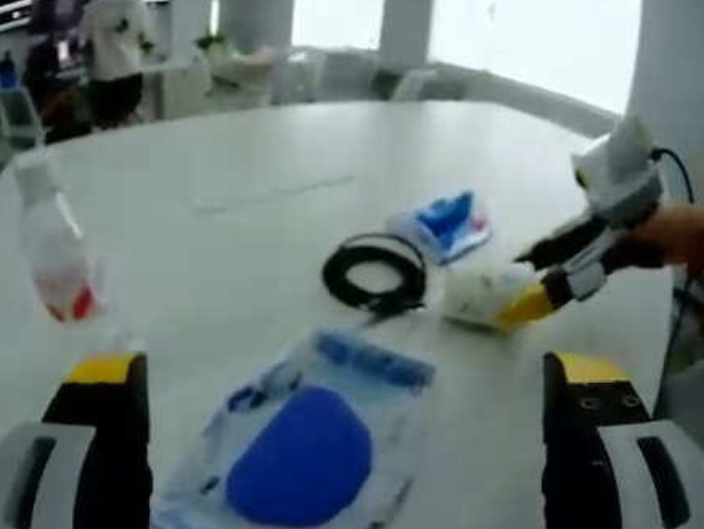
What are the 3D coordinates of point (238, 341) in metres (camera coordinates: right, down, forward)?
(-0.096, 0.068, 0.277)

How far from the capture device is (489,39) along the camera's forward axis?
6.556 ft

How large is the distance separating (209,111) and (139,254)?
9.476 feet

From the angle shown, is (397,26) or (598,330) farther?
(397,26)

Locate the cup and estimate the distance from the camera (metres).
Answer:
(478,293), 0.292 metres

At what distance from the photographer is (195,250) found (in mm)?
370

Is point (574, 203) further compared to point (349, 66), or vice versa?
point (349, 66)

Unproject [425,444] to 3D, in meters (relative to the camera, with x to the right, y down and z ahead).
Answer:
(0.052, 0.131, 0.217)

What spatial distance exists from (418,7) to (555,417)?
10.408ft

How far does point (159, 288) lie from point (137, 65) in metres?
2.444

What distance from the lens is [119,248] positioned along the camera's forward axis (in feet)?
1.140

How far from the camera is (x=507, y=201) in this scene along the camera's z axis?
57.4 cm

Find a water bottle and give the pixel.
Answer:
[57, 258]

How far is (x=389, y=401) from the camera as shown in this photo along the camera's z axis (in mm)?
235

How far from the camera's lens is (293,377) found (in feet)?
0.800

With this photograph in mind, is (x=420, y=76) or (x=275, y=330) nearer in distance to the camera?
(x=275, y=330)

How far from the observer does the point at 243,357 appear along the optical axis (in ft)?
0.869

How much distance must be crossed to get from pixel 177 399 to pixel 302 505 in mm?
122

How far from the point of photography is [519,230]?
1.600 ft
